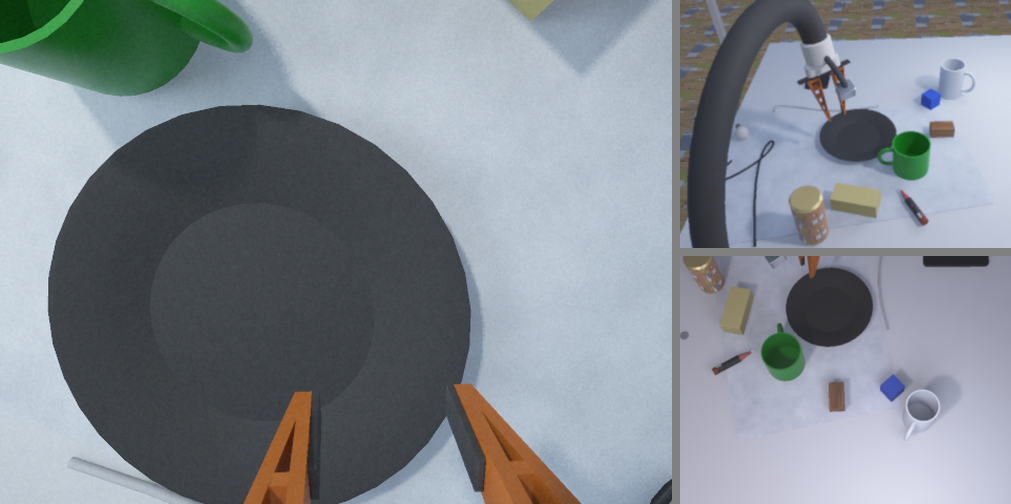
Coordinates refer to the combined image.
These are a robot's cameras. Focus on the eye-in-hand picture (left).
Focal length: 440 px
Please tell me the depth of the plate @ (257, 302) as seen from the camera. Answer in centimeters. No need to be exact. About 23 cm.
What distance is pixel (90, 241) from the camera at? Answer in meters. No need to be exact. About 0.21 m.
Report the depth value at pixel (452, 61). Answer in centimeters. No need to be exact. About 20 cm.
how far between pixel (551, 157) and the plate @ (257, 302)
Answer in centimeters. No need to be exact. About 16 cm.
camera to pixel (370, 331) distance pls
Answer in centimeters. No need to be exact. About 22 cm.
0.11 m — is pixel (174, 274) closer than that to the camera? No.
